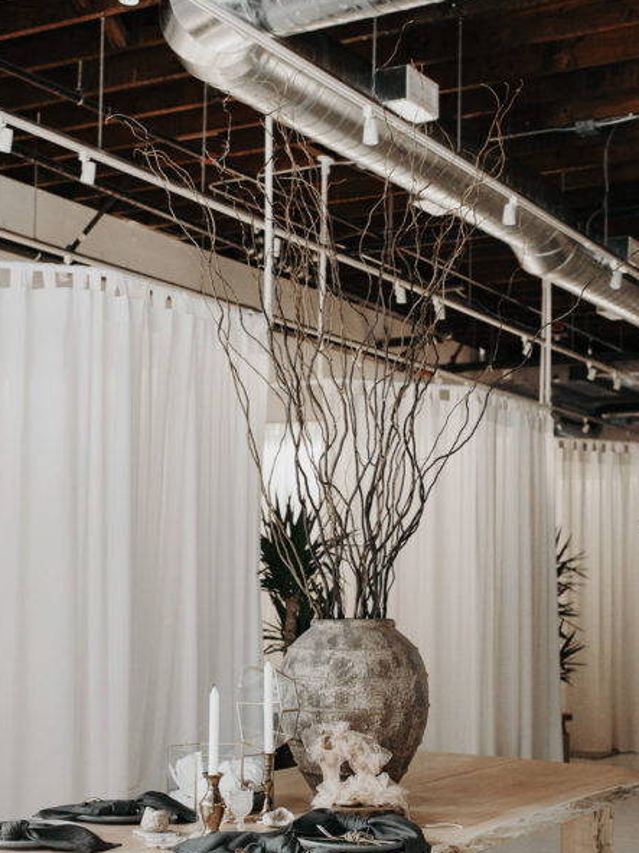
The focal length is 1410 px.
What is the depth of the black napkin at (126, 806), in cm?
334.8
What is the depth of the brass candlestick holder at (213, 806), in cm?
317.6
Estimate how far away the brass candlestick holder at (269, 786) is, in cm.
336.1
